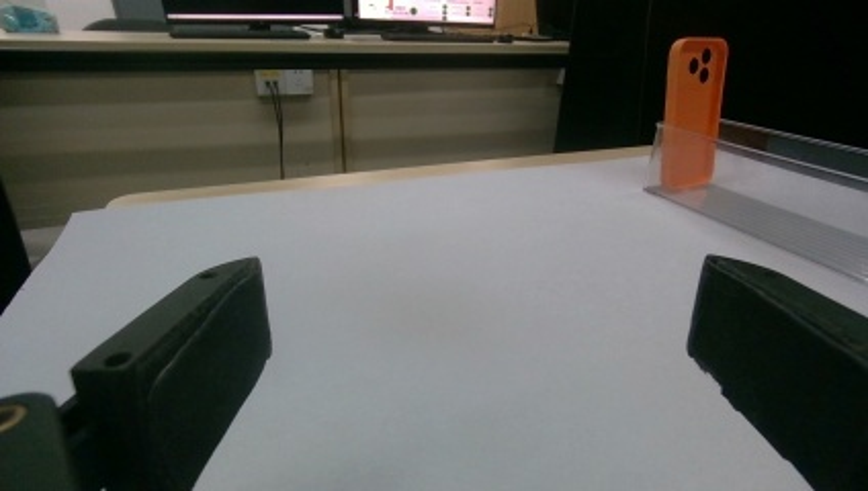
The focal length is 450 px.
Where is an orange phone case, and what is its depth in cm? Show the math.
Location: (697, 54)
Endpoints: (682, 188), (700, 37)
Span in pixels = √((700 - 682)² + (188 - 37)²) = 152 px
Real span ≈ 15.4 cm
Distance from the camera = focal length · real span / span in pixels = 450 · 15.4 / 152 = 45.6 cm
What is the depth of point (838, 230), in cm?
33.9
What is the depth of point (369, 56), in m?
1.436
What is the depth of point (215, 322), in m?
0.074
